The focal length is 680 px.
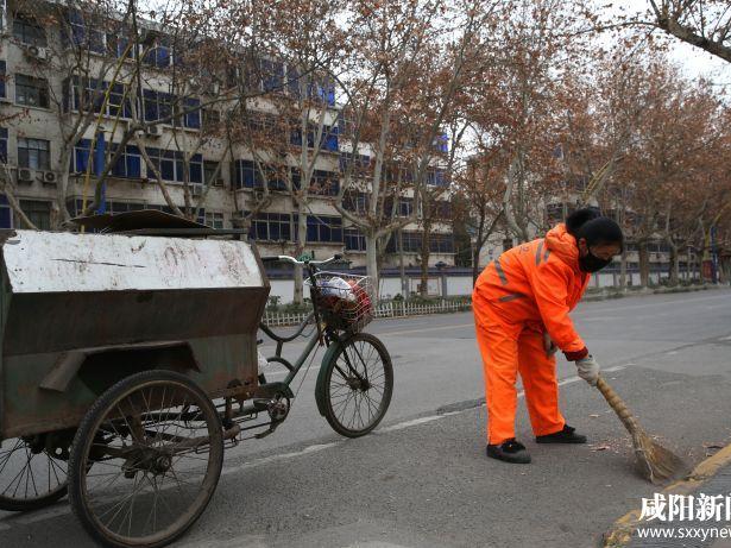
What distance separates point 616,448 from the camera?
4656 mm

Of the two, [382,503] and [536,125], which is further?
[536,125]

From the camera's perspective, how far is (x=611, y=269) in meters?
60.6

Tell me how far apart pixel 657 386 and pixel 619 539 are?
14.9ft

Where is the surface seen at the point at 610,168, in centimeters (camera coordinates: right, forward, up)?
(1056, 2934, 456)

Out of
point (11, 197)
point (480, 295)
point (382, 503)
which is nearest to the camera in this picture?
point (382, 503)

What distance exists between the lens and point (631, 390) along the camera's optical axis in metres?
6.93

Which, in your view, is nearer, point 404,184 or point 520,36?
point 520,36

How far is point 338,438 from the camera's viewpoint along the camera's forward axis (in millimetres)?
5133

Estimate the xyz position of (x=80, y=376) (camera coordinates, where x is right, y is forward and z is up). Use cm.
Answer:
(-129, 313, -46)

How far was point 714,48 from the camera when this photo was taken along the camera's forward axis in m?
9.92

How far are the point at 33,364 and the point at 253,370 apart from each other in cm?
122

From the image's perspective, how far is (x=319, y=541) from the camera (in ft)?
10.4

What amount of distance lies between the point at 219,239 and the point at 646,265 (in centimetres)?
4761

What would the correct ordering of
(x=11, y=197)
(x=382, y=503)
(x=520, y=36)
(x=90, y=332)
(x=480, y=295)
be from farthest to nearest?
(x=520, y=36) → (x=11, y=197) → (x=480, y=295) → (x=382, y=503) → (x=90, y=332)

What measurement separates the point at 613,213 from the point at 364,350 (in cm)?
4533

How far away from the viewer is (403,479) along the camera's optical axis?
4067 mm

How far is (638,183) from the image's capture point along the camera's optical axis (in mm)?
39306

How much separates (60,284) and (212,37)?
55.6ft

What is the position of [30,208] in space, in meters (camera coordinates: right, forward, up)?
(-13.81, 28.44, 2.69)

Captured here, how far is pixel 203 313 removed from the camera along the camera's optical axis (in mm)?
3520

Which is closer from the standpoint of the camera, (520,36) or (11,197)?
(11,197)

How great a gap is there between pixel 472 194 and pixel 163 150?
48.1 ft
